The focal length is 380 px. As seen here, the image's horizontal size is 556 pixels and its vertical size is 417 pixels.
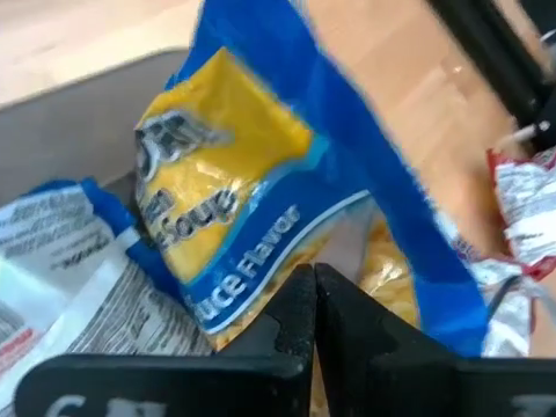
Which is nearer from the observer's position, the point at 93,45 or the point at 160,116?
the point at 160,116

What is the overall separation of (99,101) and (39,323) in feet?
0.39

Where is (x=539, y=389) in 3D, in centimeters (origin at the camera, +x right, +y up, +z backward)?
(2.5, -1.7, -3.5)

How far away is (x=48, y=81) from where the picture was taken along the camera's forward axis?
0.596 feet

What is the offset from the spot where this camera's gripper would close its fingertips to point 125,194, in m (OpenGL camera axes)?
(-0.084, 0.027, -0.073)

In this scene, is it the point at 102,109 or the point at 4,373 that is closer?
the point at 4,373

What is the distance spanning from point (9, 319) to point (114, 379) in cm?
10.0

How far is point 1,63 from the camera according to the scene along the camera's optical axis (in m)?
0.17

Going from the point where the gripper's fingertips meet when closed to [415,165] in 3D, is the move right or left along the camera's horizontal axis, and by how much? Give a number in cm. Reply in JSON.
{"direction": "right", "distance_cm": 9.8}

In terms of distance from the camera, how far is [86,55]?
19.4cm

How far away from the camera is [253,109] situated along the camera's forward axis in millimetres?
101

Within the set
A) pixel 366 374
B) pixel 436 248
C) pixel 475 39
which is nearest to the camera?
pixel 366 374

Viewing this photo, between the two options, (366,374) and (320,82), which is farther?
(320,82)

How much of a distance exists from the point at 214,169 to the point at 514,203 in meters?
0.29

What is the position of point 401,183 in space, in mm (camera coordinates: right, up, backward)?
(32, 6, -98)

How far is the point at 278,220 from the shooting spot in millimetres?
102

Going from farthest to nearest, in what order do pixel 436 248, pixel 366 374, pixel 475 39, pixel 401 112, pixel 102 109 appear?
1. pixel 475 39
2. pixel 401 112
3. pixel 102 109
4. pixel 436 248
5. pixel 366 374

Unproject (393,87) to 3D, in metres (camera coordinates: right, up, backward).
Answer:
(0.094, 0.099, -0.308)

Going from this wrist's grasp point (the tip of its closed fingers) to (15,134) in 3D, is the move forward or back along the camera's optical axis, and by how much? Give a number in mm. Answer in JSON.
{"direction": "forward", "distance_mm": 59}

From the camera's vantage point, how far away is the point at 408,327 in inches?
2.67

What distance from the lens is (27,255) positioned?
0.406 ft

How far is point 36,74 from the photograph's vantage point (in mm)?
180

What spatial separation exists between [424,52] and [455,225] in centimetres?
16.4

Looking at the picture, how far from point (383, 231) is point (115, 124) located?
15.2 cm

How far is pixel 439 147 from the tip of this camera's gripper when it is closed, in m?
0.25

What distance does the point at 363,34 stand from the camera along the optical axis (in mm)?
310

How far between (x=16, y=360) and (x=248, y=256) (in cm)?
7.4
